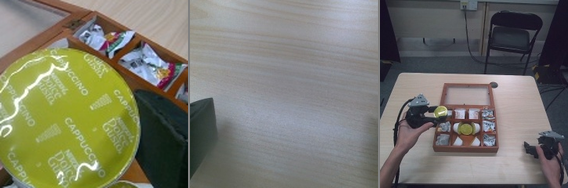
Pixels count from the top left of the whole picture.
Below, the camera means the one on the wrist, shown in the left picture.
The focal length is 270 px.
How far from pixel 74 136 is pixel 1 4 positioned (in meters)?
0.339

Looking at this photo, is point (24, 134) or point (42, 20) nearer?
point (24, 134)

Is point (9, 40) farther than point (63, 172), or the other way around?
point (9, 40)

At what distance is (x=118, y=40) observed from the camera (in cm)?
32.2

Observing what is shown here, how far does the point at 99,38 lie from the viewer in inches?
12.47

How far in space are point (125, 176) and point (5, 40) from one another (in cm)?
21.2

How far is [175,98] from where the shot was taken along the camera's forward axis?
0.276 m

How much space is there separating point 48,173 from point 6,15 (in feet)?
1.050

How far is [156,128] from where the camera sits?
0.088 metres

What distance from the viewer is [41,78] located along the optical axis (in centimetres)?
9.3

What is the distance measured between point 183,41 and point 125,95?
373mm

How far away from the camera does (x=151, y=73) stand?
0.306 metres

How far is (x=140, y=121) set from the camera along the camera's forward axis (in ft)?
0.317

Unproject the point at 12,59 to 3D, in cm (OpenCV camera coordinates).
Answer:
(-8.1, -3.4, 26.0)

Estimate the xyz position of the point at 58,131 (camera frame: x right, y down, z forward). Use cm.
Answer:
(-1.2, 1.2, 8.9)

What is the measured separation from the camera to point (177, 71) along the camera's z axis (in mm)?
312

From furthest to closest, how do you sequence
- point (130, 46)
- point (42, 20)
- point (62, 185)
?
1. point (42, 20)
2. point (130, 46)
3. point (62, 185)
